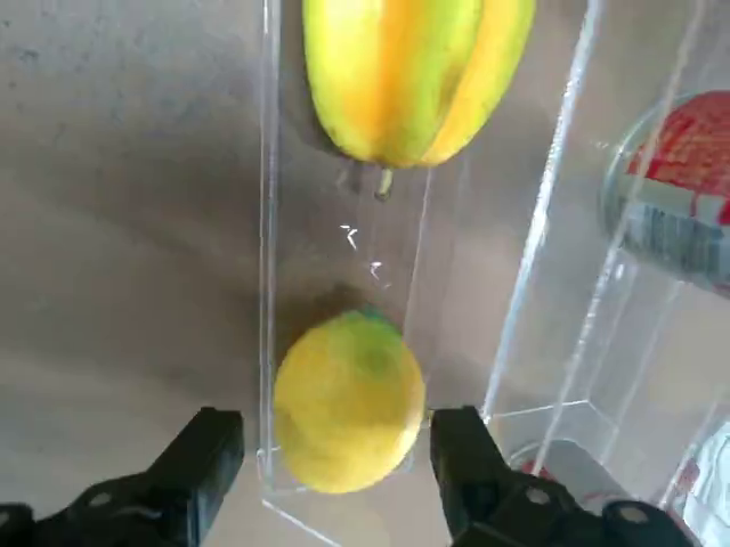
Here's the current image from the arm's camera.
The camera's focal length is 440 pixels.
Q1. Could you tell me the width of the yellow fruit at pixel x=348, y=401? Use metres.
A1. 0.062

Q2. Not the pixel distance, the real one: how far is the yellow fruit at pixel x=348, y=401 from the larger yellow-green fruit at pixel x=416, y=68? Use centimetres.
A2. 11.0

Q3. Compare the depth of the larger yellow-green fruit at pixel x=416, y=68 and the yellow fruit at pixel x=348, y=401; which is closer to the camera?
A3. larger yellow-green fruit

